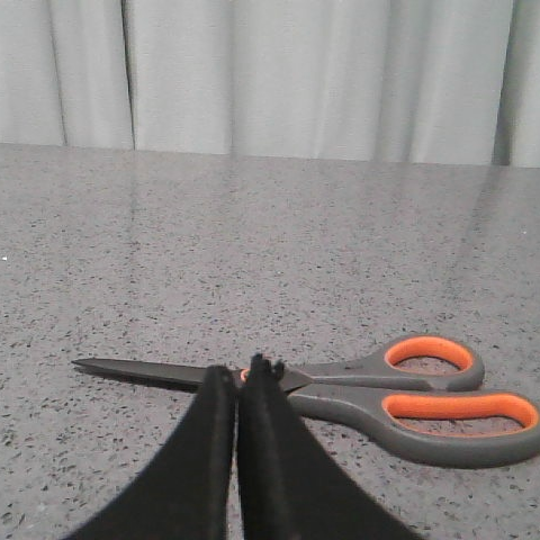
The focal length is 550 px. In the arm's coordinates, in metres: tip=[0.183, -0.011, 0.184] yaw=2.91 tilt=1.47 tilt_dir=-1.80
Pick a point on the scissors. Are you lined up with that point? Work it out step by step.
Scissors: at (351, 408)
Spot straight below the gripper: below the picture
Gap right in the picture ≈ 0.051 m
Gap up in the picture ≈ 0.087 m
Picture right, in the arm's axes = (cos(yaw), sin(yaw)) = (cos(2.91), sin(2.91)) = (-0.973, 0.230)
Picture up, in the arm's axes = (-sin(yaw), cos(yaw)) = (-0.230, -0.973)
Move = gap right × picture right + gap up × picture up = 0.051 × (-0.973, 0.230) + 0.087 × (-0.230, -0.973) = (-0.070, -0.073) m
Target = tip + move = (0.183, -0.011) + (-0.070, -0.073) = (0.113, -0.084) m
Distance to move = √((-0.070)² + (-0.073)²) = 0.101 m
Lined up (within 0.02 m)? 0.101 ≥ 0.02, so no
